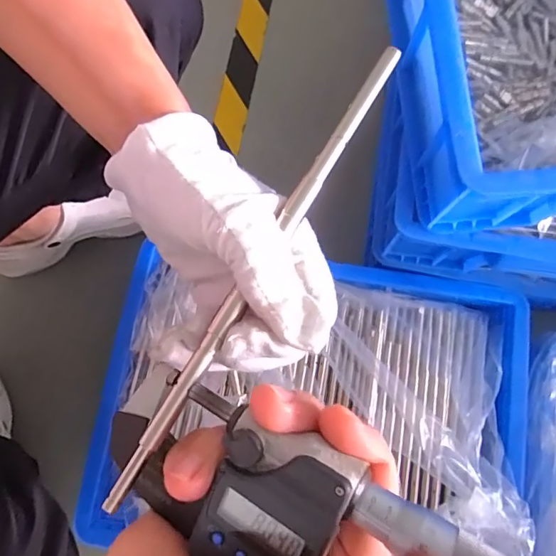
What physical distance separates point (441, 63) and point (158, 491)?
299 millimetres

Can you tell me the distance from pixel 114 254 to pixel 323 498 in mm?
605

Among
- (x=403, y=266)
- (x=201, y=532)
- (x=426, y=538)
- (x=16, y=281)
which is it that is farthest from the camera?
(x=16, y=281)

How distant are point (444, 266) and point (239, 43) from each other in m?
0.45

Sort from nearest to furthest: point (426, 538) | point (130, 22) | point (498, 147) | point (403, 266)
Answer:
point (426, 538)
point (130, 22)
point (498, 147)
point (403, 266)

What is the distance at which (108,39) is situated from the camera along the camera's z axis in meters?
0.21

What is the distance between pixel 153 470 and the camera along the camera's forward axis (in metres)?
0.17

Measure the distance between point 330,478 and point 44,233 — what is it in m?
0.48

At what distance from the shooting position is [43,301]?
0.69 meters

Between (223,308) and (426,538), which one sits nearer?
(426,538)

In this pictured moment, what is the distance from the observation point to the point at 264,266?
16.6 cm

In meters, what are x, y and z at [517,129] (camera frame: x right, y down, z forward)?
(0.189, -0.117, 0.368)

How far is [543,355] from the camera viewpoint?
0.46m

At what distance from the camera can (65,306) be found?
0.69 meters

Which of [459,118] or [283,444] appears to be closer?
[283,444]

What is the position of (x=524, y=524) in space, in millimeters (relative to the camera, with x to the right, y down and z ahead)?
(189, 189, 359)

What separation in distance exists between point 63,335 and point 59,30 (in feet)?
1.86

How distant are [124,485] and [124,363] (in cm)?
32.1

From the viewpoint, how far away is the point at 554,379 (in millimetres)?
448

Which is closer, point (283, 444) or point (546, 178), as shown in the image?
point (283, 444)

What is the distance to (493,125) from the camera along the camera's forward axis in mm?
377

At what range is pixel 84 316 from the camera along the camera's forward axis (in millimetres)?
695

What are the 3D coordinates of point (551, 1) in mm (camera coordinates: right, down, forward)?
(237, -240, 405)
